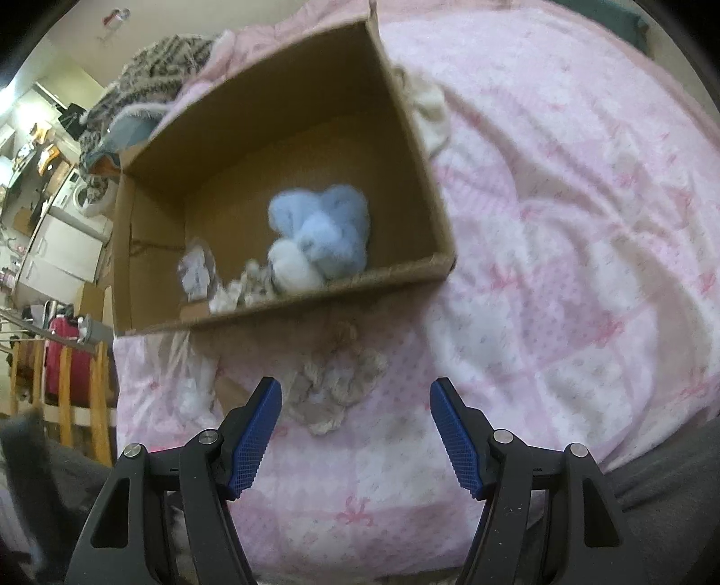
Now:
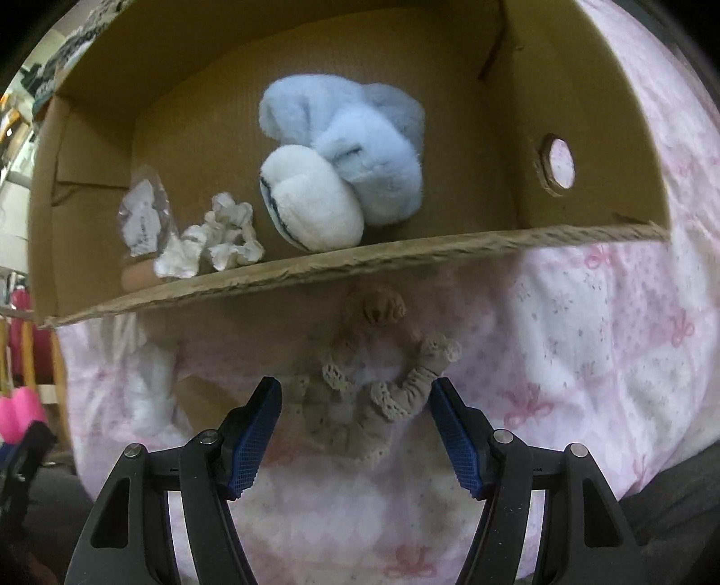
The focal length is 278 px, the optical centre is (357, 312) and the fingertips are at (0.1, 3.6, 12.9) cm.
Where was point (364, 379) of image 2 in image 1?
[332, 376]
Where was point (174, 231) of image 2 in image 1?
[220, 284]
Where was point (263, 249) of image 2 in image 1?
[277, 297]
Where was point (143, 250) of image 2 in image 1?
[197, 296]
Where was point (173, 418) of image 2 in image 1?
[211, 408]
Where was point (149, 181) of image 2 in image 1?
[201, 248]
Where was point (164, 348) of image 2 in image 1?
[210, 358]
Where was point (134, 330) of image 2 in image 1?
[187, 349]
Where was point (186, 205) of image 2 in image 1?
[228, 266]
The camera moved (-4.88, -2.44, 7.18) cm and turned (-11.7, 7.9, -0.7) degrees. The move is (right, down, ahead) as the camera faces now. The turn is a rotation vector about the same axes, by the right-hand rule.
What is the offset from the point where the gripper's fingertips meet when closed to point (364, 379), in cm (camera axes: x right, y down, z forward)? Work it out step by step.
In image 1: (332, 376)
Lens distortion: small
Corrected for the turn = (332, 376) rotated by (11.7, -7.9, 0.7) degrees = (293, 318)
Shift in x = 293 − 364 = -71 px
Pixels from centre = 293 − 357 = -64 px
Depth = (focal length × move right − pixels from centre × move ahead) ÷ shift = (278 × (-4.88) − (-64) × 7.18) ÷ (-71) = (-1356.64 − (-459.52)) ÷ (-71) = -897.12 ÷ (-71) = 12.6 cm
Right of the camera = (x − centre x) × depth ÷ focal length = (364 − 357) × 12.6 ÷ 278 = 0.3 cm
Down from the camera = (y − centre y) × depth ÷ focal length = (379 − 312) × 12.6 ÷ 278 = 3.0 cm
Offset = (right, down, depth) − fingertips = (0.3, 3.0, 12.6) − (0.1, 3.6, 12.9) = (0.2, -0.6, -0.3) cm
If I closed now, would that point be between the fingertips? yes
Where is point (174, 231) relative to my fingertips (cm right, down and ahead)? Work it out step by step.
In image 1: (220, 284)
Lens distortion: too large to triangulate
Estimated depth ≈ 15.5 cm
Right of the camera ≈ -12.6 cm
Down from the camera ≈ -5.5 cm
Offset = (right, down, depth) − fingertips = (-12.6, -5.5, 15.5) − (0.1, 3.6, 12.9) = (-12.7, -9.1, 2.6) cm
If I closed now, would that point be between the fingertips? no
